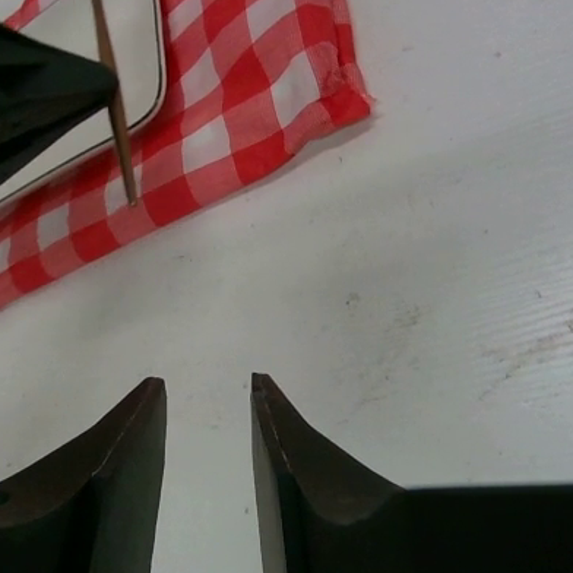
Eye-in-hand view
**Compute the distance along the gripper's forward axis from the finger tips to the red-and-white checked cloth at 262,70. Answer in centimeters. Tell me briefly.**
22.9 centimetres from the fingertips.

**What lateral offset do the fingertips have to make up to be aligned with the slim gold-toned utensil at 105,53? Answer in centimeters. Tell me briefly.**
It comes to 5.8 centimetres to the left.

**How far ahead of the fingertips is the slim gold-toned utensil at 105,53, measured along the gripper's pointing direction? Answer in centimeters. Tell me briefly.**
Estimated 21.8 centimetres.

**Operator check: the red-and-white checked cloth left or right of TCP? Tell me briefly.**
That's right.

